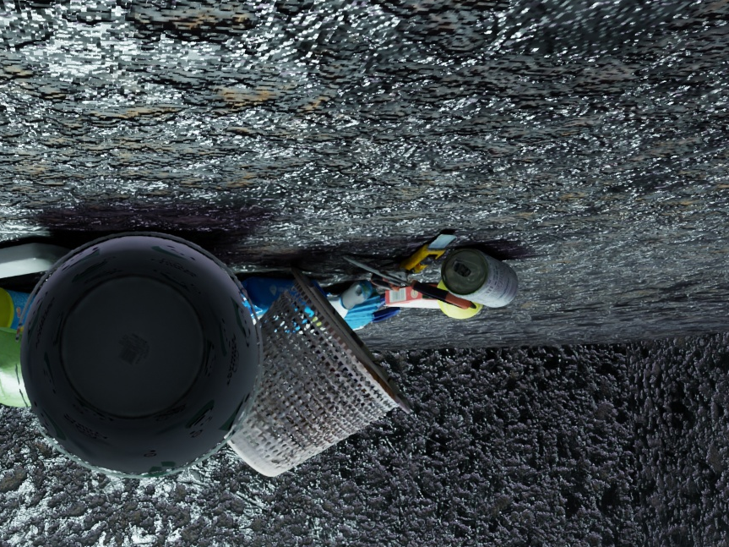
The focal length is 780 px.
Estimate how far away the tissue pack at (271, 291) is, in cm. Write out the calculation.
Opposite edges: (251, 303), (317, 282)
Actual size parallel to the image plane ≈ 9.6 cm
Apparent size = sqrt((317 - 251)^2 + (303 - 282)^2) = 69 px
Depth = focal length * actual size / apparent size = 780 * 9.6 / 69 = 108.5 cm
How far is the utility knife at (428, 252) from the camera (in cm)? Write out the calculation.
Opposite edges: (402, 270), (453, 230)
Actual size parallel to the image plane ≈ 7.3 cm
Apparent size = sqrt((453 - 402)^2 + (270 - 230)^2) = 65 px
Depth = focal length * actual size / apparent size = 780 * 7.3 / 65 = 87.6 cm
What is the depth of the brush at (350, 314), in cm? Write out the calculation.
Opposite edges: (322, 289), (355, 330)
Actual size parallel to the image plane ≈ 7.5 cm
Apparent size = sqrt((355 - 322)^2 + (330 - 289)^2) = 53 px
Depth = focal length * actual size / apparent size = 780 * 7.5 / 53 = 110.4 cm
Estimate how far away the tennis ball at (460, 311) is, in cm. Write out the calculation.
Opposite edges: (438, 284), (482, 309)
Actual size parallel to the image plane ≈ 6.8 cm
Apparent size = sqrt((482 - 438)^2 + (309 - 284)^2) = 51 px
Depth = focal length * actual size / apparent size = 780 * 6.8 / 51 = 104.0 cm
